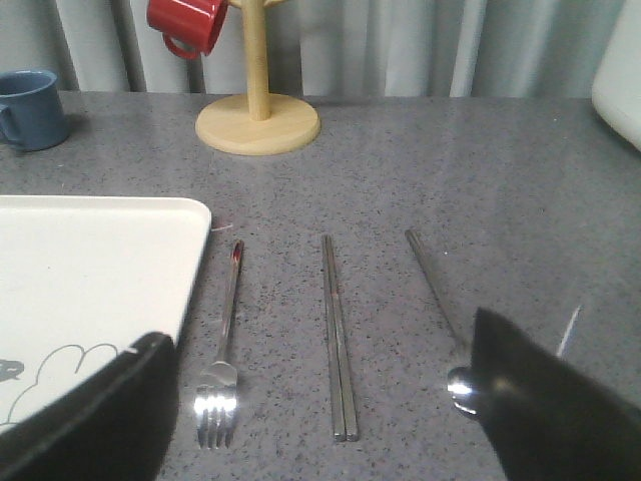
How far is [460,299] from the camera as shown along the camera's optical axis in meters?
0.38

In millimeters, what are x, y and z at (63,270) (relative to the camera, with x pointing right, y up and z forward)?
(-202, -33, 395)

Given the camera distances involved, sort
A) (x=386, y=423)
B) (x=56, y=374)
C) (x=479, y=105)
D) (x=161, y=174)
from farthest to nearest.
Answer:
(x=479, y=105) → (x=161, y=174) → (x=56, y=374) → (x=386, y=423)

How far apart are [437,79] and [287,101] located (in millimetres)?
217

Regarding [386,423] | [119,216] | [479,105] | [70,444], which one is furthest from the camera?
[479,105]

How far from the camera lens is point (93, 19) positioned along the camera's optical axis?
640 mm

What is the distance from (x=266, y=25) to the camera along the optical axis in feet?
2.15

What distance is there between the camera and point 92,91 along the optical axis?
675 millimetres

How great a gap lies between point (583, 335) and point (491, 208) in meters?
0.15

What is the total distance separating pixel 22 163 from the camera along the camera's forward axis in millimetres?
525

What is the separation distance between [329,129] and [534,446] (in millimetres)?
537

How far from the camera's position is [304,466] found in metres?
0.28

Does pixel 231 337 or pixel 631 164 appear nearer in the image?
pixel 231 337

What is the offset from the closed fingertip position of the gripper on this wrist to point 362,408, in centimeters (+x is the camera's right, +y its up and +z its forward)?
(2.4, -7.8, 18.8)

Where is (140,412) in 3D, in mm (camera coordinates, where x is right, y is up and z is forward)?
(-34, -35, 95)

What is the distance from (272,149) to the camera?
1.803ft

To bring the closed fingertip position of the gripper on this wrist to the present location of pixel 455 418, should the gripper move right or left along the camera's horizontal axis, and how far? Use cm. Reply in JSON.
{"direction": "right", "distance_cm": 8.0}

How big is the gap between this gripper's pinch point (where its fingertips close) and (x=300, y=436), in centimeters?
19.5

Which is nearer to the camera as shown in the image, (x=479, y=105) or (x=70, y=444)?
(x=70, y=444)

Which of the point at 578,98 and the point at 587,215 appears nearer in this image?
the point at 587,215

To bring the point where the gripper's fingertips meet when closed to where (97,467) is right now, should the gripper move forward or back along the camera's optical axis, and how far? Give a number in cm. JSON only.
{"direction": "back", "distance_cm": 3.7}

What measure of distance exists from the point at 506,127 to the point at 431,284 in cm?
31.4

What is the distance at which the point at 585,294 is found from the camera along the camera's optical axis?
1.262 feet

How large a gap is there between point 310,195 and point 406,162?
12.4 centimetres

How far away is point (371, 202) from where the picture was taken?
47.9cm

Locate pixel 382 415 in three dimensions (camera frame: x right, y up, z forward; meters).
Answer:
(0.039, -0.113, 0.301)

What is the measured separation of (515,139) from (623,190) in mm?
132
